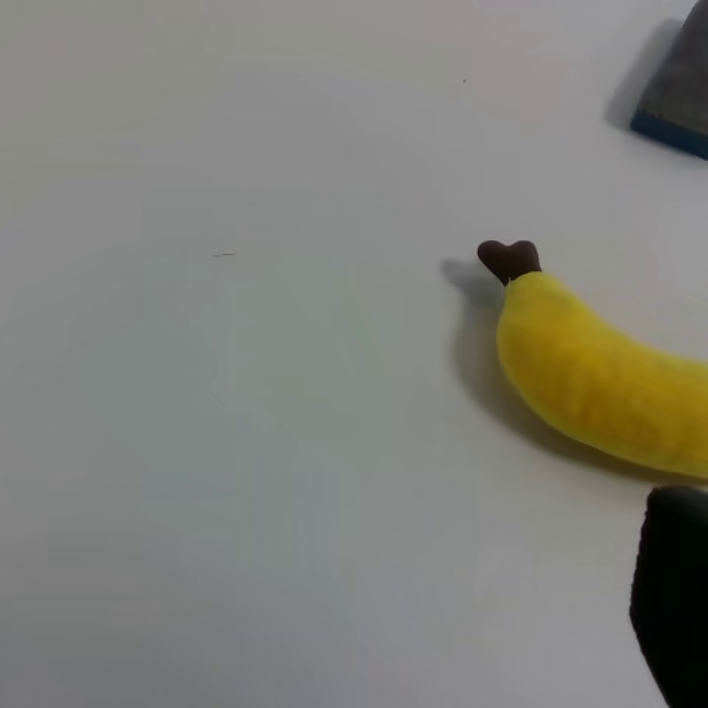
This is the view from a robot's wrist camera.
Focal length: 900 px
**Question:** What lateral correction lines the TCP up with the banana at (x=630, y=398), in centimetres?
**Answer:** Right 15.9 centimetres.

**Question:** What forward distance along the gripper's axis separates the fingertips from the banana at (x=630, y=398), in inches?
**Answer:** 9.1 inches.

